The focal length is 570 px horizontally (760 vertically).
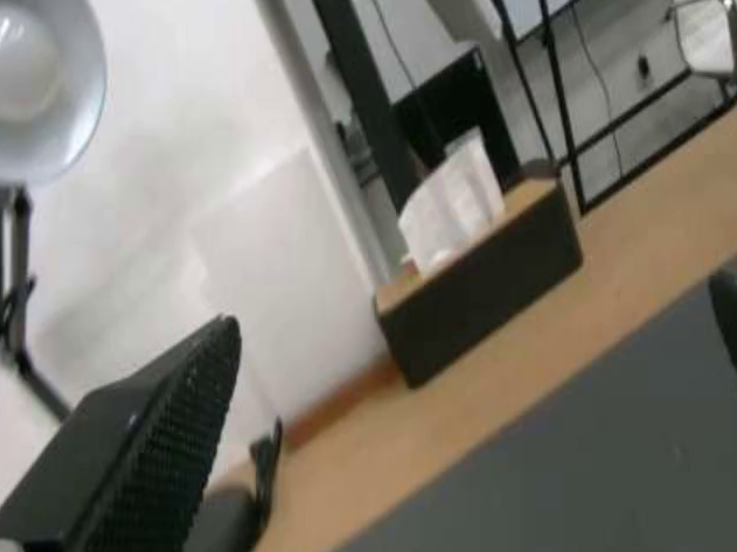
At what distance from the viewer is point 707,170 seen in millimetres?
646

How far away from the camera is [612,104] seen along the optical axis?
2.579m

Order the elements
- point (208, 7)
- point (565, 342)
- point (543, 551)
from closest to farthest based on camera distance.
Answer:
point (543, 551) < point (565, 342) < point (208, 7)

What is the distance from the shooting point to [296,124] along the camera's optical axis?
75.8 cm

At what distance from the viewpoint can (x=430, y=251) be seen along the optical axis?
2.125ft

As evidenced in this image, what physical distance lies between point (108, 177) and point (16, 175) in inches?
10.79

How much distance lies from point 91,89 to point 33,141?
56mm

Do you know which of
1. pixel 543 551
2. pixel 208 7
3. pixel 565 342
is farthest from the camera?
pixel 208 7

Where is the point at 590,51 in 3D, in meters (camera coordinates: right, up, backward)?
(1.044, 0.788, -2.551)

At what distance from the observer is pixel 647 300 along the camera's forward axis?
0.514 m

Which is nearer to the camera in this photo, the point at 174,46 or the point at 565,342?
the point at 565,342

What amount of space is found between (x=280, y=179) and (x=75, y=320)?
1.006ft

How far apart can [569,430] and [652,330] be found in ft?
0.362

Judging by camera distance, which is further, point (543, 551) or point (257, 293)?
point (257, 293)

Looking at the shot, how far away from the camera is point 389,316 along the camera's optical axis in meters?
0.618

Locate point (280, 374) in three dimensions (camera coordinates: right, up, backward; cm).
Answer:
(-11.6, -10.0, -79.5)

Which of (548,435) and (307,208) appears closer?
(548,435)

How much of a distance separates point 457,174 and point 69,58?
1.250 ft

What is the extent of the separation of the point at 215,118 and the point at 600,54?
2.301m

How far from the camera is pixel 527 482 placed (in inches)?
16.60

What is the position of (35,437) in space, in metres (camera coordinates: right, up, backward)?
(-0.443, -0.162, -0.810)

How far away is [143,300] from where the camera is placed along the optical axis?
794 millimetres

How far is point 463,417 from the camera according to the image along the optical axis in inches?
20.97
